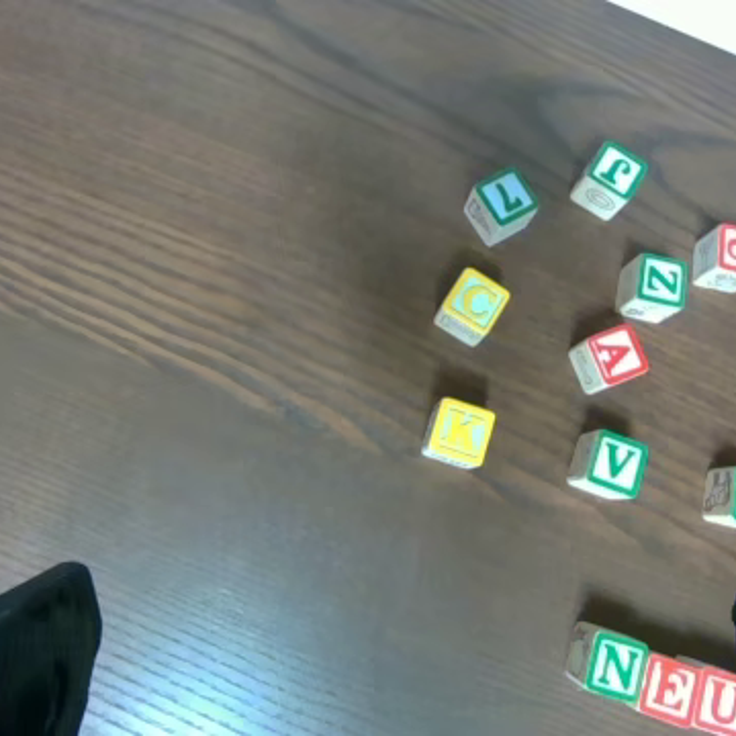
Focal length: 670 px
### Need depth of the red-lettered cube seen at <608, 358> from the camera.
about 372 millimetres

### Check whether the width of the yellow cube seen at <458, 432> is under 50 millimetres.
yes

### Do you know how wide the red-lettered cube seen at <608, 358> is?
about 40 millimetres

